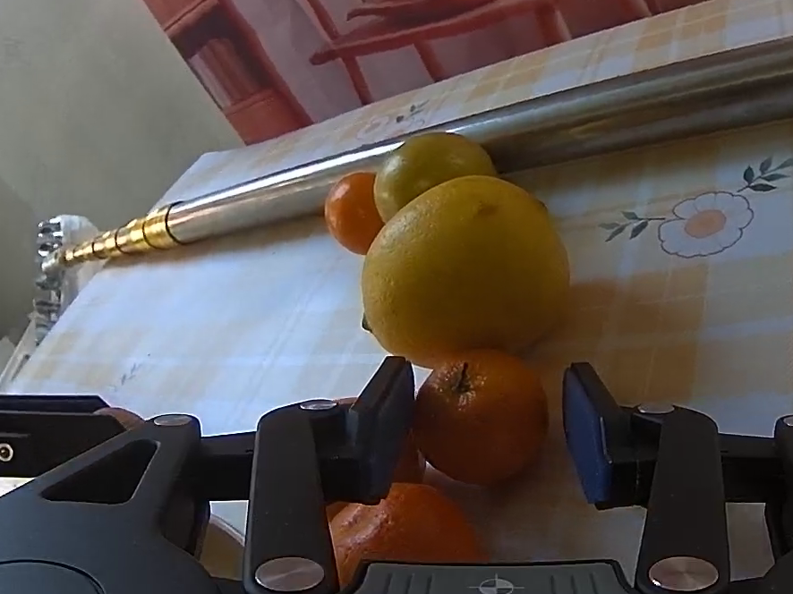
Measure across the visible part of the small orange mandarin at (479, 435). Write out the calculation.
Physical size ≈ 3.2 cm
Edge pixels: (474, 485), (488, 349)
Apparent size = √((488 - 474)² + (485 - 349)²) = 137 px
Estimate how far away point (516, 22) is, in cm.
72.6
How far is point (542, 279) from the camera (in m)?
0.18
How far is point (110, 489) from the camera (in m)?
0.07
